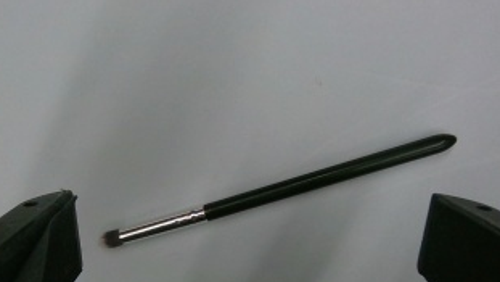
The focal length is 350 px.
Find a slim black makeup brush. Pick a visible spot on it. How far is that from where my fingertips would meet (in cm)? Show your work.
Where the fingertips would meet: pixel (245, 210), depth ~ 11.4 cm
Slim black makeup brush: pixel (277, 192), depth ~ 14.9 cm
Ahead = object depth - fingertip depth = 14.9 - 11.4 = 3.5 cm
Right of the fingertips ~ 1.7 cm
Down from the fingertips ~ -0.5 cm
Distance = sqrt(ahead**2 + right**2 + down**2) = sqrt(3.5**2 + 1.7**2 + (-0.5)**2) = 3.9 cm
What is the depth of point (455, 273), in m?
0.083
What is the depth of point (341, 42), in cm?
14.2
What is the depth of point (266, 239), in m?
0.153
